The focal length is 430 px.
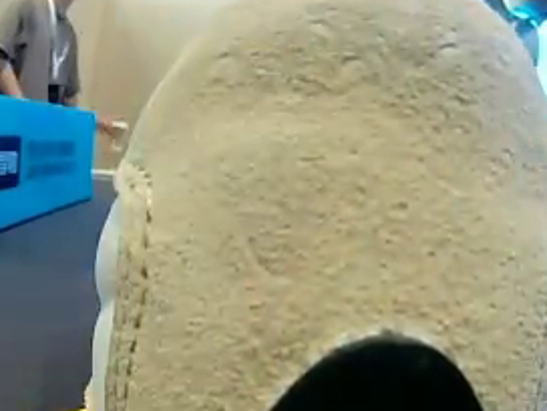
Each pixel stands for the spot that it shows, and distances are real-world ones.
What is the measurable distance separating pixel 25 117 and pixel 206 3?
2.19m

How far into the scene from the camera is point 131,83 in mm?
2421

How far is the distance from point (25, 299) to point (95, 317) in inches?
2.20

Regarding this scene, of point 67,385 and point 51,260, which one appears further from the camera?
point 51,260

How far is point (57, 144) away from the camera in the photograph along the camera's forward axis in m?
0.51

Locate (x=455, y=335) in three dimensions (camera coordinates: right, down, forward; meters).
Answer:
(0.026, 0.018, 0.054)

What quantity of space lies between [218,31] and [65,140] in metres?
0.55

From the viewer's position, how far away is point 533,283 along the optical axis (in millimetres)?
57

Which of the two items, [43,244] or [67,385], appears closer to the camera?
[67,385]

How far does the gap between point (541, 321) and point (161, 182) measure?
0.06 metres

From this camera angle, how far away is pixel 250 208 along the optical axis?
0.06m

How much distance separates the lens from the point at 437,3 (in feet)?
0.20

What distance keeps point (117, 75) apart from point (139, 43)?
0.24 metres

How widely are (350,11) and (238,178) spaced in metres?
0.03

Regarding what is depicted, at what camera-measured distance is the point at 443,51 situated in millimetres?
59

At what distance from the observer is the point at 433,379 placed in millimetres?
51

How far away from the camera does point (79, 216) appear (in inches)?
19.64

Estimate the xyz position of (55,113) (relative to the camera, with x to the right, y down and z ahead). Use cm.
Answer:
(-28.3, -12.2, 49.2)

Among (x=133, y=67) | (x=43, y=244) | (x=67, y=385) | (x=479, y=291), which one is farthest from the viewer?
(x=133, y=67)

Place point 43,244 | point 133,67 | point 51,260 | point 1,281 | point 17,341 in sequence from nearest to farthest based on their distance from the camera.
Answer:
1. point 17,341
2. point 1,281
3. point 51,260
4. point 43,244
5. point 133,67

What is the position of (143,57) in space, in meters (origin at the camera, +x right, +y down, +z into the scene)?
(-0.792, -0.902, 2.397)

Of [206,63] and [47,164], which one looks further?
[47,164]

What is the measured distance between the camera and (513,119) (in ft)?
0.20
